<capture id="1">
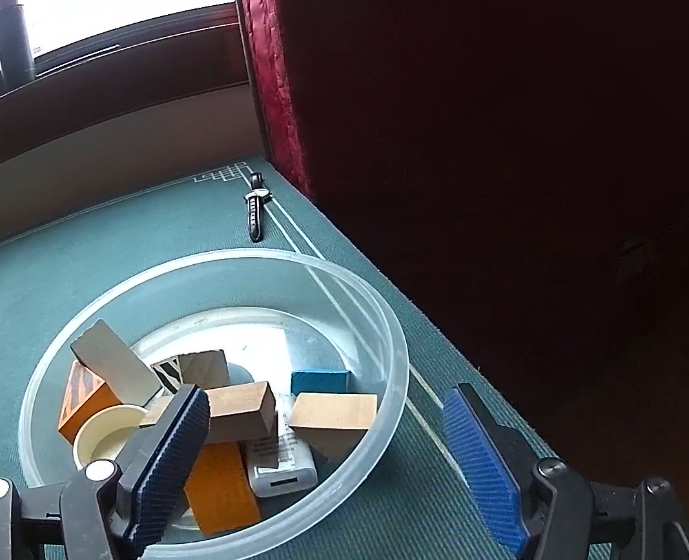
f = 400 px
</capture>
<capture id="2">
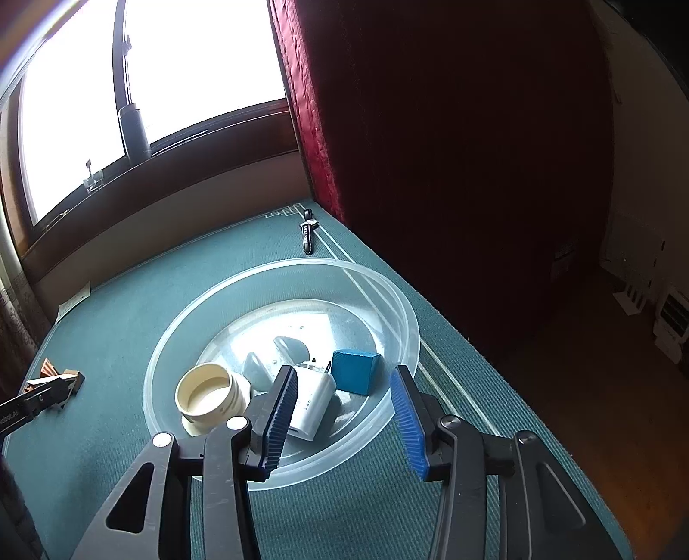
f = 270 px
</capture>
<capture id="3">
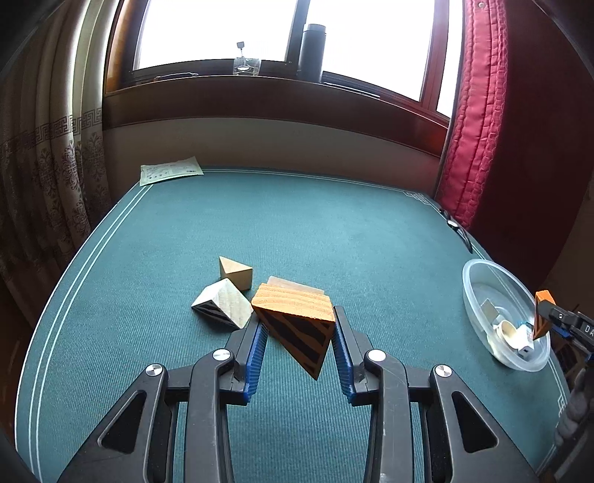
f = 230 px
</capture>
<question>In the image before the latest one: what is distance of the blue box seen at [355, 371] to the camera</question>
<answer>About 18.4 cm.</answer>
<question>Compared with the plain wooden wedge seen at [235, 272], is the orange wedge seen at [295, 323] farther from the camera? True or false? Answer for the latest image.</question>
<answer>false</answer>
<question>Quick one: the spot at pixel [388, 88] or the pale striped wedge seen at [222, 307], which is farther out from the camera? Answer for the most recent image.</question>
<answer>The spot at pixel [388, 88], it's more distant.</answer>
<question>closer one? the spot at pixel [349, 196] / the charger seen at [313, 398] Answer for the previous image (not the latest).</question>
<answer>The charger seen at [313, 398], I think.</answer>
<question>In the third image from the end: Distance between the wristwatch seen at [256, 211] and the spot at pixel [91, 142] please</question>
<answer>Close to 39.3 cm.</answer>
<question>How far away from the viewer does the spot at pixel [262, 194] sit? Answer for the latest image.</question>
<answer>Somewhere near 42.0 cm.</answer>
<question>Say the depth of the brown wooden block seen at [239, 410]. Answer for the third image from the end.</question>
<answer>Roughly 15.5 cm.</answer>
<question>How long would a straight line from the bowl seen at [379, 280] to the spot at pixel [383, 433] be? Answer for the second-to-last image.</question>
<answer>About 12.9 cm apart.</answer>
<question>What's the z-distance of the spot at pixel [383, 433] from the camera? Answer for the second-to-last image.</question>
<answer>Around 15.7 cm.</answer>
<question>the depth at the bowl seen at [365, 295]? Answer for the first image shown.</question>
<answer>Looks like 23.9 cm.</answer>
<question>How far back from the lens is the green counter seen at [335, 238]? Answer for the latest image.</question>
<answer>34.6 cm or so.</answer>
